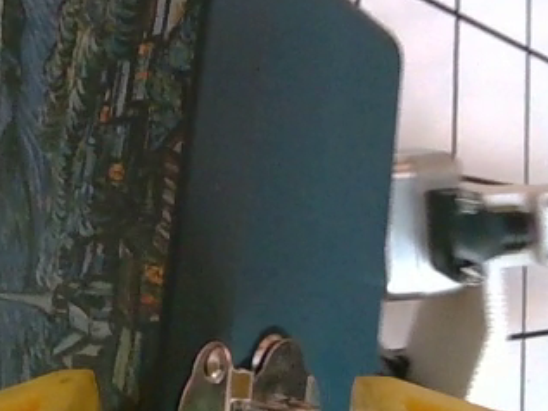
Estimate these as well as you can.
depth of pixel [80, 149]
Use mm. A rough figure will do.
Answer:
Approx. 108 millimeters.
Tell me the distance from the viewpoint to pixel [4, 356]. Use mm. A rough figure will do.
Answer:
Approx. 114 millimeters.
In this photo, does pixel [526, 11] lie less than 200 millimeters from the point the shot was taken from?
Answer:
No.
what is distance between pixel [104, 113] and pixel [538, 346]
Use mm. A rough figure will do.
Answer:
Approx. 467 millimeters.
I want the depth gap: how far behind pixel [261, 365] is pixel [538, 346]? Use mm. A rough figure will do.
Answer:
Approx. 397 millimeters.
